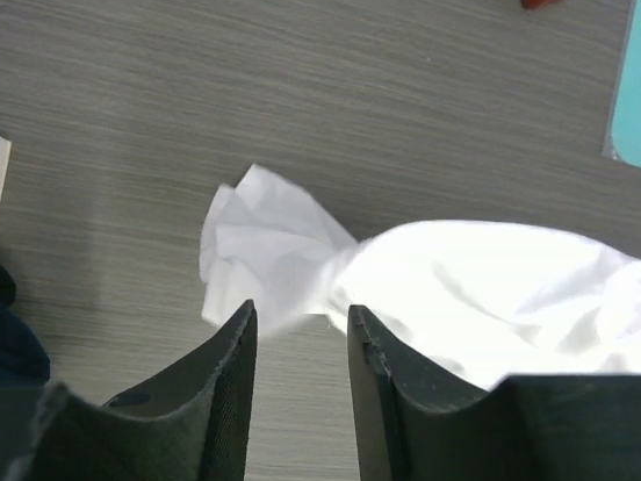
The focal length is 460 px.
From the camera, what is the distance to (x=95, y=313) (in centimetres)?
36.9

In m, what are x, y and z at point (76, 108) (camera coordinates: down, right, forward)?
(-0.105, -0.195, 0.363)

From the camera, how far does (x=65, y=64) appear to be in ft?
1.18

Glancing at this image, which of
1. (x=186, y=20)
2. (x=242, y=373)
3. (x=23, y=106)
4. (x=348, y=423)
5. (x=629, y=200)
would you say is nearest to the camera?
(x=242, y=373)

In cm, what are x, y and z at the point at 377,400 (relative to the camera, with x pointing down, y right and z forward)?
(3.1, 1.1, 8.7)

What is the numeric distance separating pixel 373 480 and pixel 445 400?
37 millimetres

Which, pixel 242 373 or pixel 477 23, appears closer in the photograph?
pixel 242 373

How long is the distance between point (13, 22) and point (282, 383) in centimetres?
36.4

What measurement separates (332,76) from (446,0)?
13.6cm

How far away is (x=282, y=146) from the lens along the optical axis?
402 millimetres

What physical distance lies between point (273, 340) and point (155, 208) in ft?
0.50

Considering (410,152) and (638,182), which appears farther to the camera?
(638,182)

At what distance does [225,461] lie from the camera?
0.287 ft

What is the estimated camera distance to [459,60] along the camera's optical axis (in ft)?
1.44

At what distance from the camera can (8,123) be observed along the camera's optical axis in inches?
13.86

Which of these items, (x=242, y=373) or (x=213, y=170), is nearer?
(x=242, y=373)

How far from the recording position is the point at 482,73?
44.4 centimetres

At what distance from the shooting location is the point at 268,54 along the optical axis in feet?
1.30

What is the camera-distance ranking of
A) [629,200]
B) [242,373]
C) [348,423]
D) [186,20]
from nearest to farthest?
[242,373] → [186,20] → [348,423] → [629,200]

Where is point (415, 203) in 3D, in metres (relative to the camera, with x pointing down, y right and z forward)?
(-0.034, 0.089, 0.431)

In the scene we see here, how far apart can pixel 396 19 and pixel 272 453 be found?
0.41m

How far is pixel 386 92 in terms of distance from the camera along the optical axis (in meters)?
0.42

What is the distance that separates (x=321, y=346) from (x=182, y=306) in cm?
12.8
